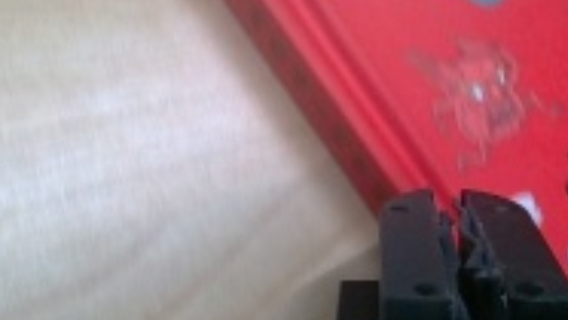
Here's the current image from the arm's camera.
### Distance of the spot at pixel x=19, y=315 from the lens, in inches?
Roughly 3.7 in

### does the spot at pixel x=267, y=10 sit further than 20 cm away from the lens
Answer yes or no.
No

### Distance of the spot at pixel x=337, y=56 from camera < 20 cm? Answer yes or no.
Yes

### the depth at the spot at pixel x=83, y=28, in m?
Roughly 0.111 m

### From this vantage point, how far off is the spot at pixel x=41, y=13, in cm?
Roughly 11.0 cm

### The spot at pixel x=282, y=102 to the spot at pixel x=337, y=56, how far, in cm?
Roughly 1.9 cm

